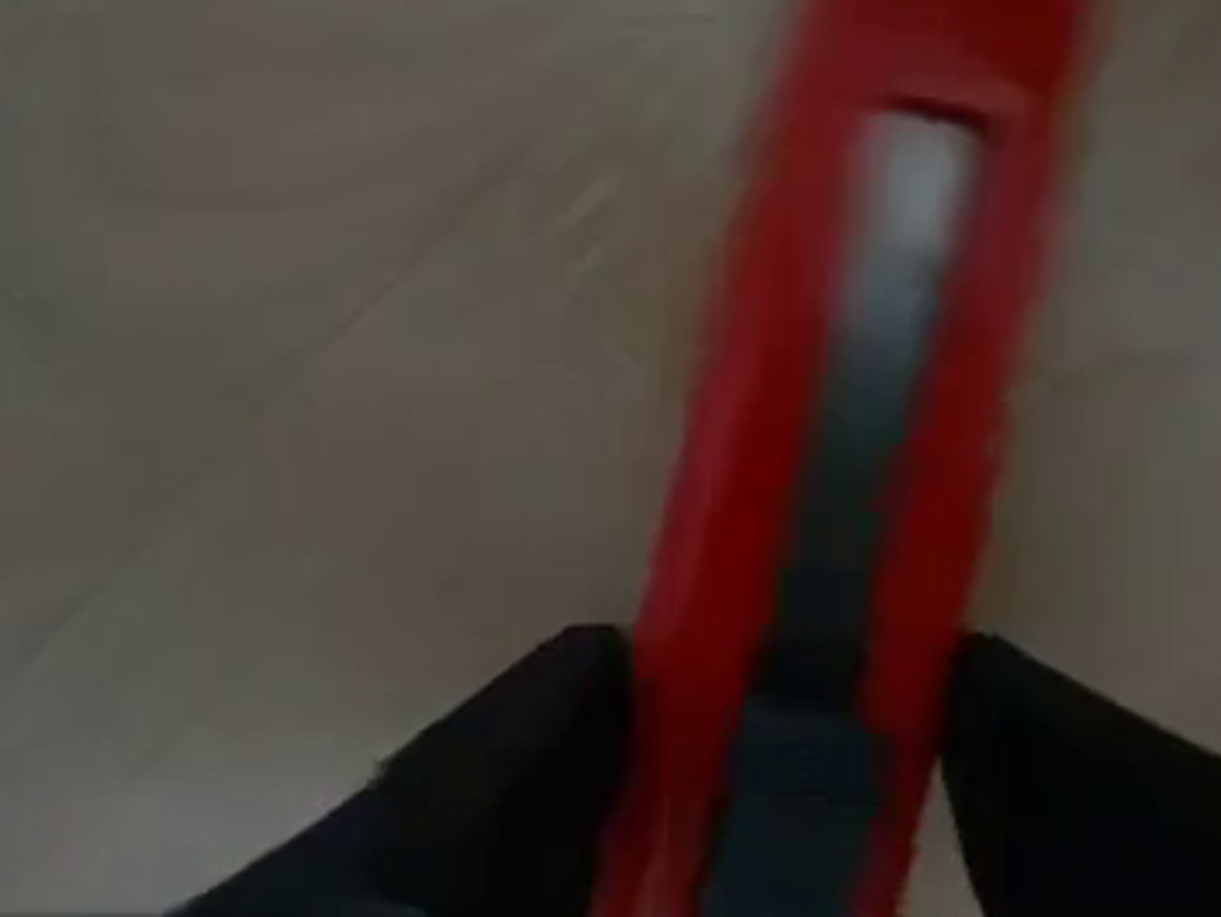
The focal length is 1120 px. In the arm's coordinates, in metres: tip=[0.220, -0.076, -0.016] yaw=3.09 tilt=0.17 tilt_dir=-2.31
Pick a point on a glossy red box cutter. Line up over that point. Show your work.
Glossy red box cutter: pixel (856, 472)
Spot straight below the gripper: (771, 675)
Offset right in the picture ≈ 0.004 m
Offset up in the picture ≈ 0.023 m
Picture right, in the arm's axes = (cos(yaw), sin(yaw)) = (cos(3.09), sin(3.09)) = (-0.999, 0.052)
Picture up, in the arm's axes = (-sin(yaw), cos(yaw)) = (-0.052, -0.999)
Move = offset right · picture right + offset up · picture up = 0.004 · (-0.999, 0.052) + 0.023 · (-0.052, -0.999) = (-0.005, -0.023) m
New position = tip + move = (0.220, -0.076) + (-0.005, -0.023) = (0.215, -0.099) m
Length of the move = √((-0.005)² + (-0.023)²) = 0.024 m
Already lined up (within 0.02 m)? 0.024 ≥ 0.02, so no
